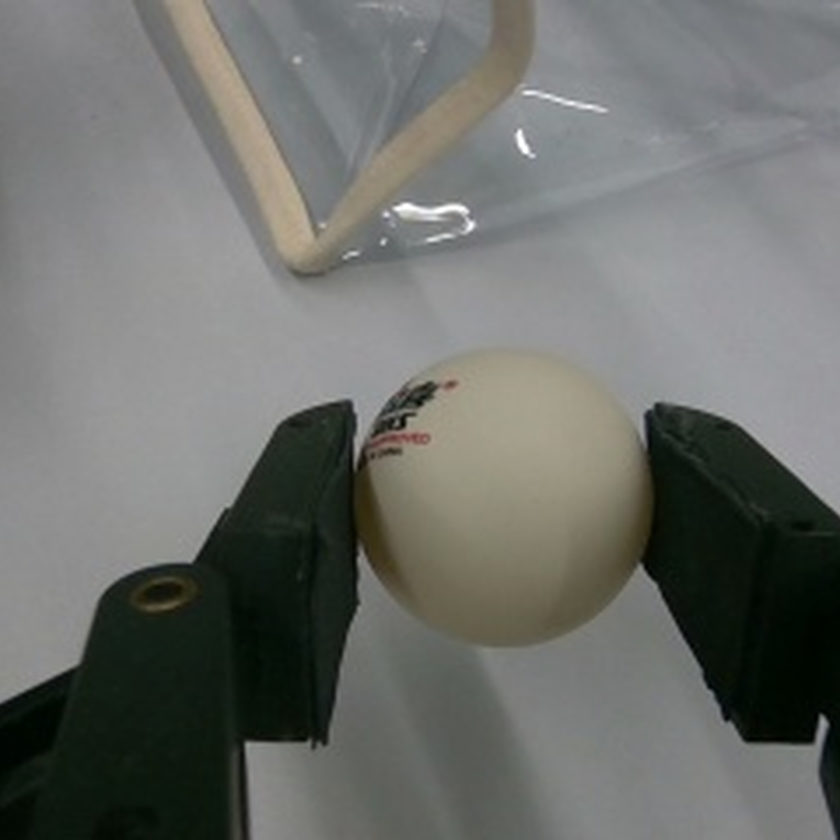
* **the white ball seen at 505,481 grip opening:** 0.031 m
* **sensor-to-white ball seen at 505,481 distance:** 0.072 m
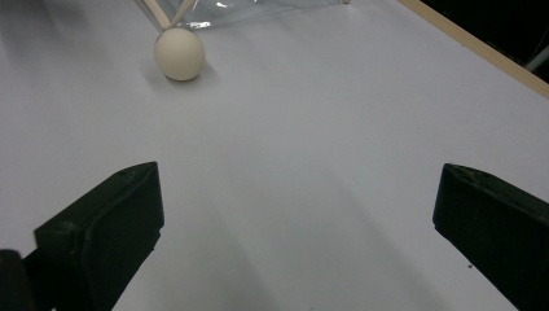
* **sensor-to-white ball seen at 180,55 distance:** 0.211 m
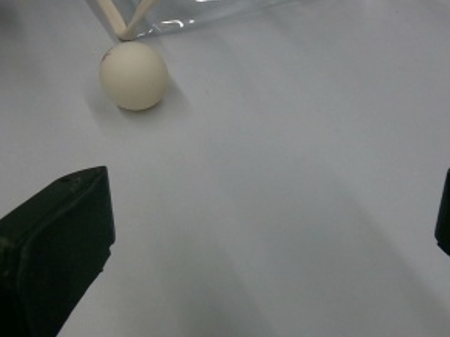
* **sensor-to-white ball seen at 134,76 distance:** 0.186 m
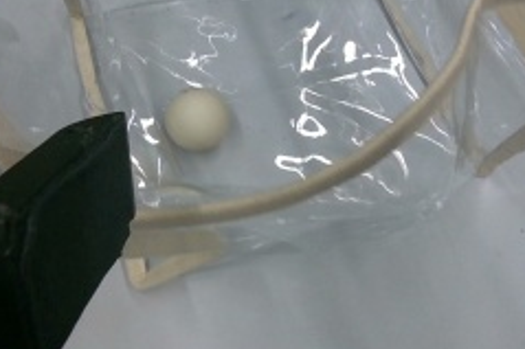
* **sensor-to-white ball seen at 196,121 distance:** 0.314 m
